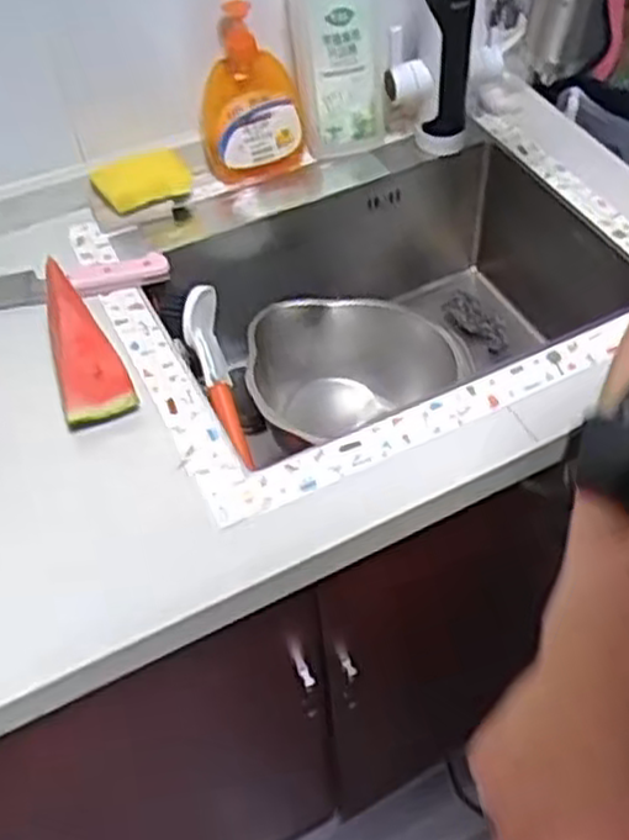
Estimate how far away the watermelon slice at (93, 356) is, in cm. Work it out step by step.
Edges: (50, 258), (93, 426)
Physical size ≈ 14.2 cm
Size in the image = √((93 - 50)² + (426 - 258)²) = 173 px
Focal length ≈ 910 px
Distance = focal length × physical size / size in the image = 910 × 14.2 / 173 = 74.7 cm
